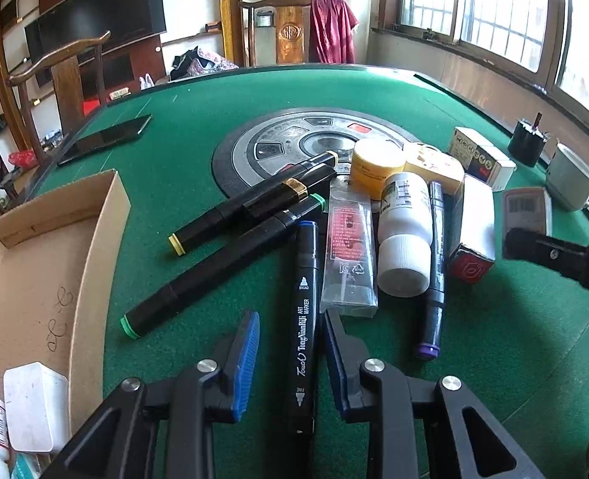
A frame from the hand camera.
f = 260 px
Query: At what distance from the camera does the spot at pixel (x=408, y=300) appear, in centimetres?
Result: 13.4 cm
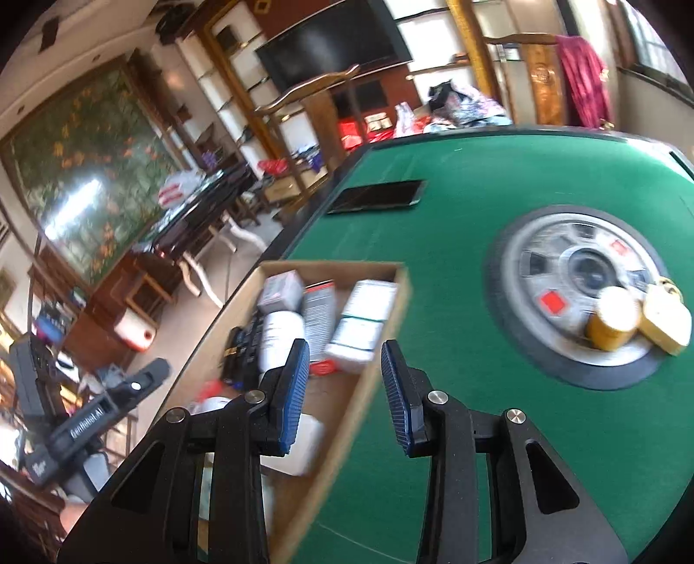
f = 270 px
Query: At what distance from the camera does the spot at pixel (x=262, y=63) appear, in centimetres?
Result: 170.2 cm
